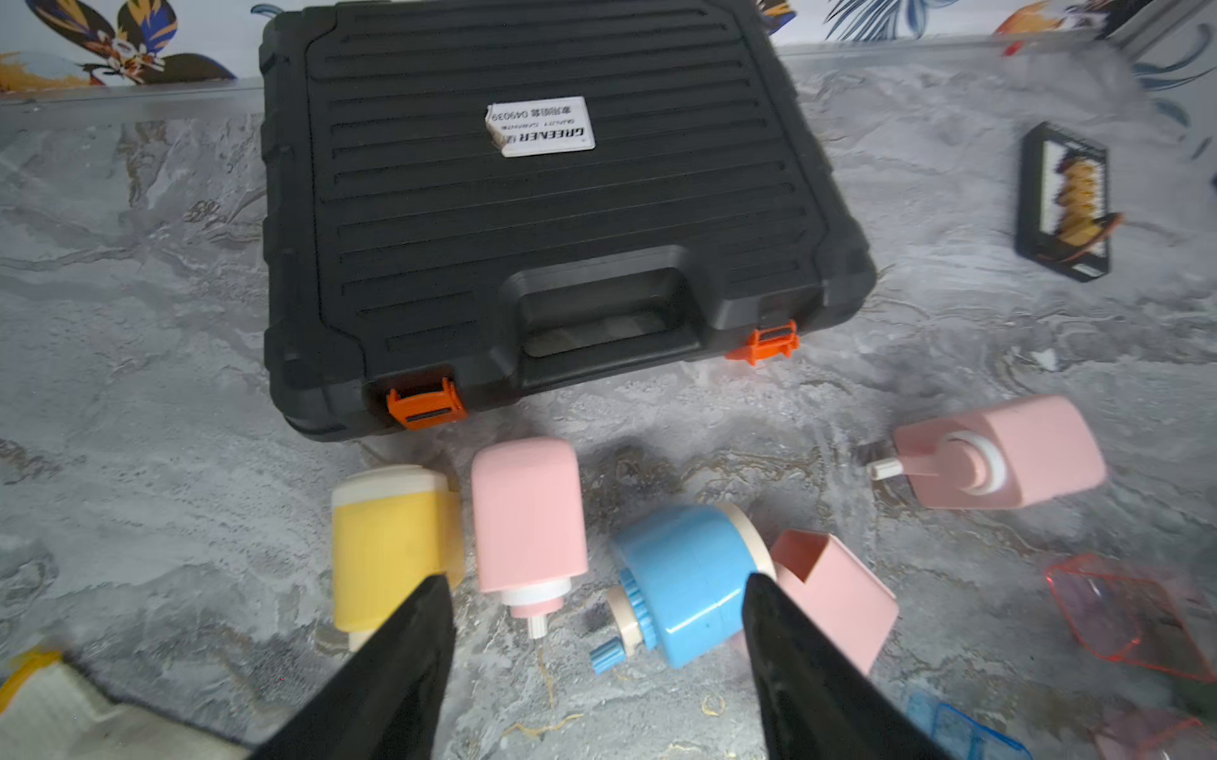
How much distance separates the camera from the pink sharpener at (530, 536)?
20.2 centimetres
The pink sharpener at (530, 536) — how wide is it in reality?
5.2 centimetres
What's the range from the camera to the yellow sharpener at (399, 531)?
19.3 centimetres
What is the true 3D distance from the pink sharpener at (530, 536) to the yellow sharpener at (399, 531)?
5.9 centimetres
